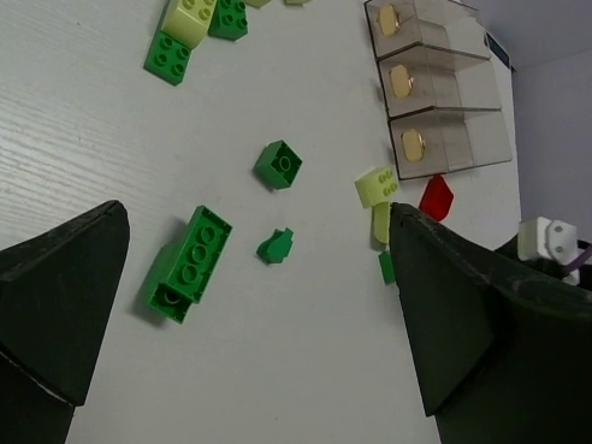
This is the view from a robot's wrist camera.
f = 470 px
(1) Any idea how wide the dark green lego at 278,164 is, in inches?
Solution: About 1.5 in, judging by the image.
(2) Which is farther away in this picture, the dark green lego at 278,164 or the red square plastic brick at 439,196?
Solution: The red square plastic brick.
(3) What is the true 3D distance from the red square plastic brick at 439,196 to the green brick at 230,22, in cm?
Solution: 36.8 cm
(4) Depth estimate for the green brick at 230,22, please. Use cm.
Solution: About 41.6 cm from the camera.
